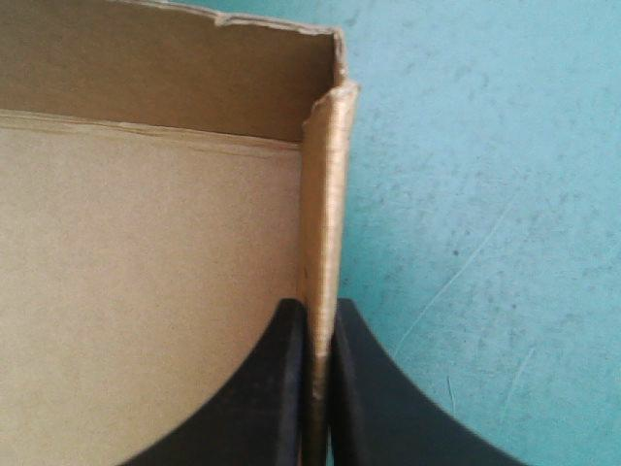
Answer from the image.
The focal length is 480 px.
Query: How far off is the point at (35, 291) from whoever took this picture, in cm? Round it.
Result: 18 centimeters
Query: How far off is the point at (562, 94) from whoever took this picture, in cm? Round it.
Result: 18 centimeters
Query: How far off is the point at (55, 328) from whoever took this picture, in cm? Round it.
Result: 18 centimeters
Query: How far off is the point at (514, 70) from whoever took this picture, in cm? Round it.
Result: 18 centimeters
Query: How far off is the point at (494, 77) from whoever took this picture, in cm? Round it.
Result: 18 centimeters
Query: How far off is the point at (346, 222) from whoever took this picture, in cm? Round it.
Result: 18 centimeters
